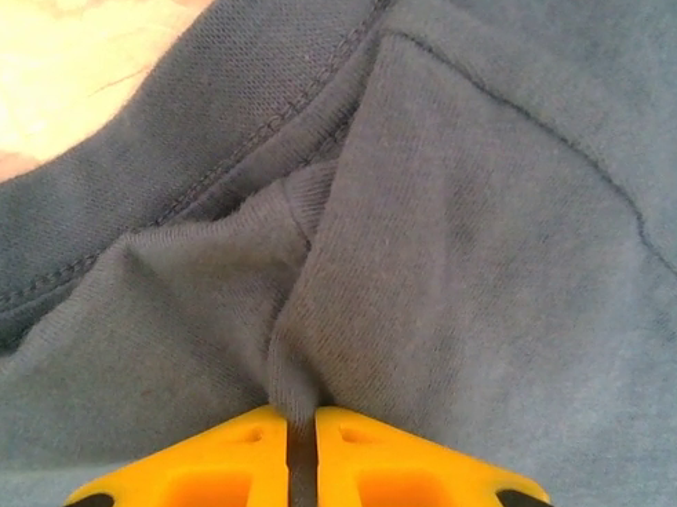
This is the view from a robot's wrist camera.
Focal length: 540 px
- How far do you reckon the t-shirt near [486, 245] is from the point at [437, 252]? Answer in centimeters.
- About 0.9 centimeters
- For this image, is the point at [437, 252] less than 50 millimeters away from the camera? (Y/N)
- N
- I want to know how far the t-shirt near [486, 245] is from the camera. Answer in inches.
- About 3.6 inches
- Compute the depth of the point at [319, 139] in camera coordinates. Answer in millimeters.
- About 85 millimeters
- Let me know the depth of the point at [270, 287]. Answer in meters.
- About 0.088 meters
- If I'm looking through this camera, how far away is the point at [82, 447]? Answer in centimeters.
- About 9.3 centimeters
